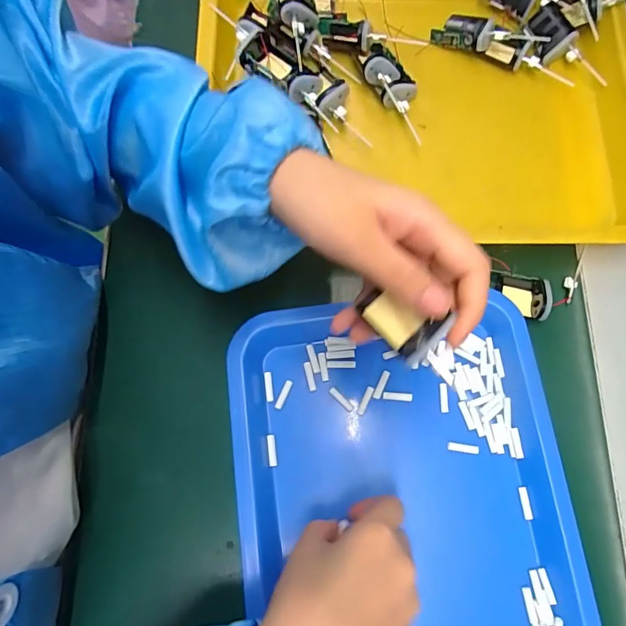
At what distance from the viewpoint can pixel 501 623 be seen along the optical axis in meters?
0.269

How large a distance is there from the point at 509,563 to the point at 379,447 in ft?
0.406

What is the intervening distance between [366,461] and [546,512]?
5.37 inches

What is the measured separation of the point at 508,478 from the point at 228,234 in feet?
0.845

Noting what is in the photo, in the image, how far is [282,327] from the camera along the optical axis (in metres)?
0.329

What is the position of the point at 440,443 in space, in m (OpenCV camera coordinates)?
(0.098, 0.100, 0.310)

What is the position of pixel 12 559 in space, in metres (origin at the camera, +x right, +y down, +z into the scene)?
(-0.152, 0.128, 0.228)

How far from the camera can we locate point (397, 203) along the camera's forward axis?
7.82 inches

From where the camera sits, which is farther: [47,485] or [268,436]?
[268,436]

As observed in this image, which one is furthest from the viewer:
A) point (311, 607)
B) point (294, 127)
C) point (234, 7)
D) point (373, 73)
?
point (234, 7)

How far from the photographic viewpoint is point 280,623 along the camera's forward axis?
0.627 ft

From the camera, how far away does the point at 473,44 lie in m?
0.409

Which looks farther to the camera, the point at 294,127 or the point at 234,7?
the point at 234,7

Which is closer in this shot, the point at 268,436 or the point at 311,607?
the point at 311,607

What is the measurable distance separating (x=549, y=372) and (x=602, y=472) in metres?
0.085

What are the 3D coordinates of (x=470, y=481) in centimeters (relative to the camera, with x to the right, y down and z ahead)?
(11.9, 12.7, 30.1)

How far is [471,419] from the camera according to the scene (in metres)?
0.312

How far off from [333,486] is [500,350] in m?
0.166

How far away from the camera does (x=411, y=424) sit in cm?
31.6

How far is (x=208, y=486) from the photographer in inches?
12.70

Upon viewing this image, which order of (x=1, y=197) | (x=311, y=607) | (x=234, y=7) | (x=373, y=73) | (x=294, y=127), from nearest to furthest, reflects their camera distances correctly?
(x=311, y=607) < (x=294, y=127) < (x=1, y=197) < (x=373, y=73) < (x=234, y=7)

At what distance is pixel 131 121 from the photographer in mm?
254

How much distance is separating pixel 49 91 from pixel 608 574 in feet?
1.523
